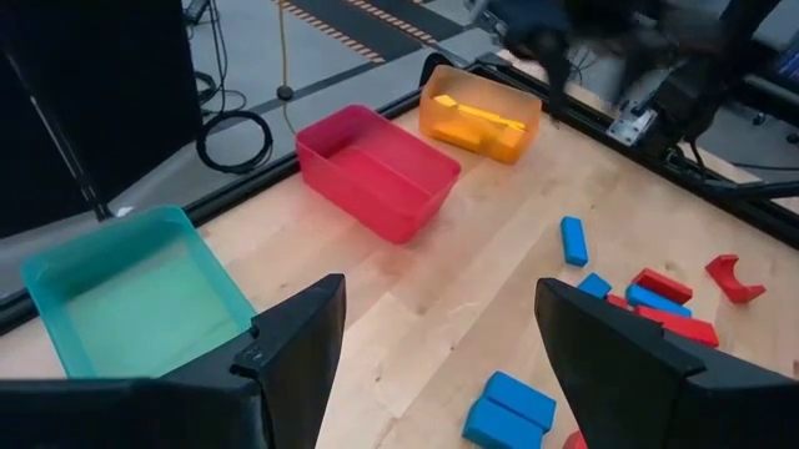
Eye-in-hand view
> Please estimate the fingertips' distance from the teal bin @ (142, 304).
around 37.7 cm
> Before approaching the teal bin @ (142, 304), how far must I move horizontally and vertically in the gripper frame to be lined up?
left 25.7 cm and down 14.3 cm
